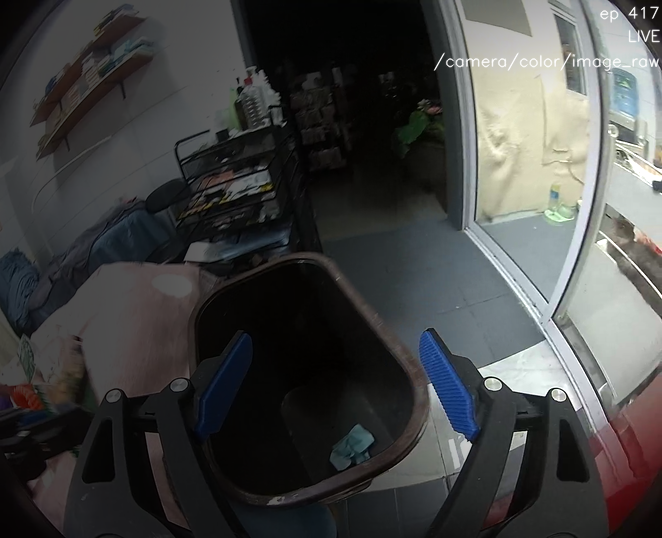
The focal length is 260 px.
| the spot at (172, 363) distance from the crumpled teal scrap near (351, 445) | 33 centimeters. |
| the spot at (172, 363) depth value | 23 centimeters. |
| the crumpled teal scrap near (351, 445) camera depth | 37 centimeters. |
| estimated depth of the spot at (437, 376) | 9 centimeters. |
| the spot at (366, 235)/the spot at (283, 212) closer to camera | The spot at (283, 212). |
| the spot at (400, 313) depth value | 106 centimeters. |
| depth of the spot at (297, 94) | 253 centimeters. |
